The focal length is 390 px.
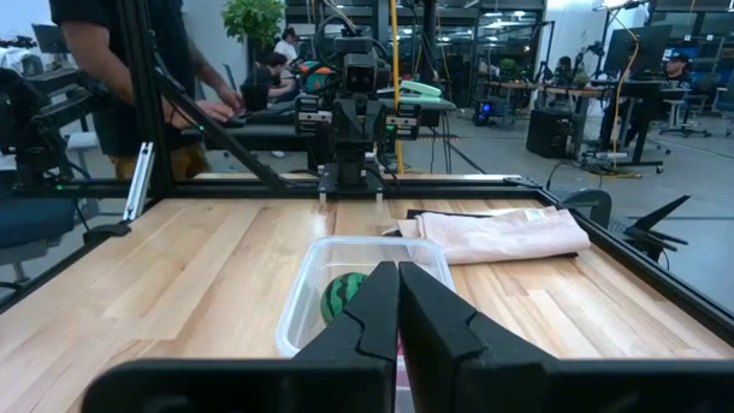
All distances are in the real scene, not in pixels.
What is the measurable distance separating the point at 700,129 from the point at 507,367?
6814 millimetres

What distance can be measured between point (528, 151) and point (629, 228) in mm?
4105

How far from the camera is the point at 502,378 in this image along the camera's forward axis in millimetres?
46

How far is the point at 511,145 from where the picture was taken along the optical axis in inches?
196.27

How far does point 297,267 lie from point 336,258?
13.2 cm

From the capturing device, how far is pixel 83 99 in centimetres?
74.7

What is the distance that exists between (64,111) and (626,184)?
4.46 metres

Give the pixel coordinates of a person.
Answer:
(114, 63)

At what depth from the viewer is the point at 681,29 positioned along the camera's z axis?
4540 millimetres

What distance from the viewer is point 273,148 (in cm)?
111.5

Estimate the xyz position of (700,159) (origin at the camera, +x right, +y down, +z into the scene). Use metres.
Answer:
(4.093, -0.575, 4.765)

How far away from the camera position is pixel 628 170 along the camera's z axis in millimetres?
4296

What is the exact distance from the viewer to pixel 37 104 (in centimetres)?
67.7

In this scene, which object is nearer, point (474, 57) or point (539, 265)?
point (539, 265)

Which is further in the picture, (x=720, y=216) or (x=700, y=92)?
(x=700, y=92)

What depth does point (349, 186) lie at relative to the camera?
0.74 metres

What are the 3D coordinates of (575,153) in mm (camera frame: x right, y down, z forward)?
(2437, -617, 4554)

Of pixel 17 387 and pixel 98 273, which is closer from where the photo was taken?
pixel 17 387
